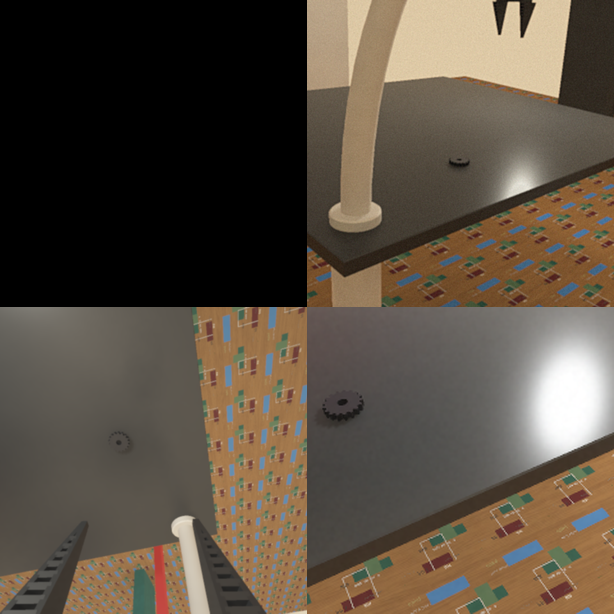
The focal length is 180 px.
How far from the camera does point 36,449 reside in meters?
0.43

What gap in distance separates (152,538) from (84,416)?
469 millimetres

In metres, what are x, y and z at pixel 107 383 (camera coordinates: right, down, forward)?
(-0.094, -0.158, 0.363)

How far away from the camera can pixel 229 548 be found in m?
2.18

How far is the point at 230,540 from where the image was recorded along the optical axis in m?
2.10

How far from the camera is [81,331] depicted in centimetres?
31.8

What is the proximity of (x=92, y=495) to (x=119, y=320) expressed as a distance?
0.42 metres

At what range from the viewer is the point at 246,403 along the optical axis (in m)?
1.27

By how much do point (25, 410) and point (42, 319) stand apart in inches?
7.05

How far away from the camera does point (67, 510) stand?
0.54 metres

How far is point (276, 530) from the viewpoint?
80.16 inches

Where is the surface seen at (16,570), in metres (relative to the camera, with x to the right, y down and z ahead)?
(-0.538, 0.431, 0.698)

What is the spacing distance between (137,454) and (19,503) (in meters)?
0.39

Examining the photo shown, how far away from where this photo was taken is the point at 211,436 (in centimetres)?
139.2

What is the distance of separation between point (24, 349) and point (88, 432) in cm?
18.7

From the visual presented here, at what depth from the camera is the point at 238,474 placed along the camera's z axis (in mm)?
1599

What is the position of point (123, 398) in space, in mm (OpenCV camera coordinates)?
(-66, -133, 380)
